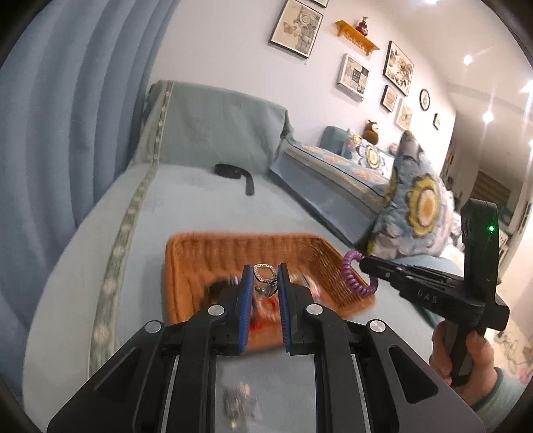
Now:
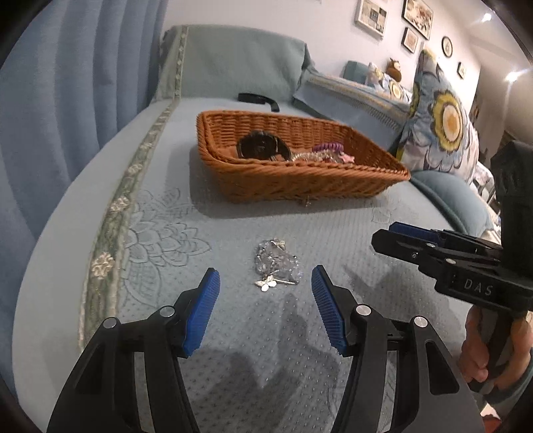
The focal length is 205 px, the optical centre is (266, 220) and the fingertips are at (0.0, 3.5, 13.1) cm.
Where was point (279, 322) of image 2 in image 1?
out of view
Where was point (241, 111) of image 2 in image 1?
[211, 234]
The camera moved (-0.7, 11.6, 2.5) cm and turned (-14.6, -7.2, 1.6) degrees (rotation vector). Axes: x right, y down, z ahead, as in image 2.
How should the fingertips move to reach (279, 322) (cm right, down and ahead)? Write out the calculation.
Same point in image 1: out of view, so can't triangulate
Estimated depth: about 13.2 cm
Right of the camera: about 0.9 cm
Down from the camera: about 7.2 cm
Offset = (right, down, depth) - fingertips = (0.9, 7.2, 13.2) - (0.0, 3.5, 13.1) = (0.9, 3.7, 0.1) cm
Is that point where the fingertips would close? no
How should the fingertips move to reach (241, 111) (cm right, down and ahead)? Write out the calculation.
Same point in image 1: (211, 234)
Lens distortion: too large to triangulate
Estimated depth: about 29.1 cm
Right of the camera: about -4.0 cm
Down from the camera: about -17.2 cm
Offset = (right, down, depth) - fingertips = (-4.0, -17.2, 29.1) - (0.0, 3.5, 13.1) = (-4.0, -20.7, 16.0) cm
Is that point where the fingertips would close? no
